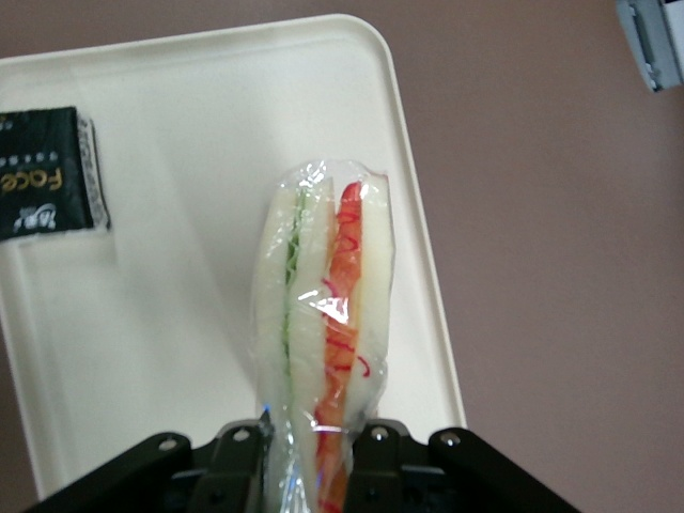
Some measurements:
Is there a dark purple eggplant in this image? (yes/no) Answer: no
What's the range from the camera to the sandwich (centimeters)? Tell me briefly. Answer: The z-distance from the camera to the sandwich is 12.7 centimeters.
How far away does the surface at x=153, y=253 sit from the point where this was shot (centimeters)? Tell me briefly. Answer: The surface at x=153, y=253 appears at a camera distance of 26.2 centimeters.
